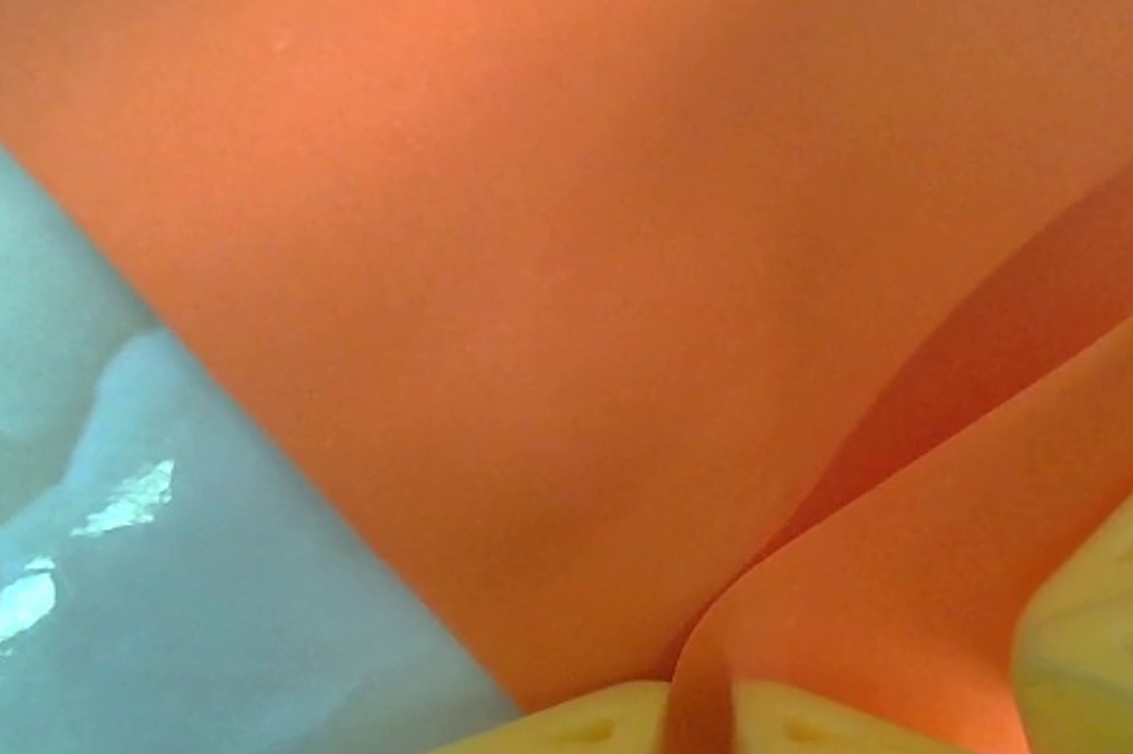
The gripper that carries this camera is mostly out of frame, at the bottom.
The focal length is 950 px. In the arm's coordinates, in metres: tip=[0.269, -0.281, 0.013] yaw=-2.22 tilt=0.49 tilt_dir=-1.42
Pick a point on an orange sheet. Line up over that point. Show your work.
Orange sheet: pixel (717, 208)
Spot straight below the gripper: (701, 725)
Offset right in the picture: about 0.001 m
Offset up in the picture: about 0.051 m
Picture right, in the arm's axes = (cos(yaw), sin(yaw)) = (cos(-2.22), sin(-2.22)) = (-0.605, -0.797)
Picture up, in the arm's axes = (-sin(yaw), cos(yaw)) = (0.797, -0.605)
Move = offset right * picture right + offset up * picture up = 0.001 * (-0.605, -0.797) + 0.051 * (0.797, -0.605) = (0.040, -0.032) m
New position = tip + move = (0.269, -0.281) + (0.040, -0.032) = (0.309, -0.313) m
Distance to move = sqrt(0.040^2 + (-0.032)^2) = 0.051 m
Lined up to begin with (within 0.02 m)? 0.051 >= 0.02, so no
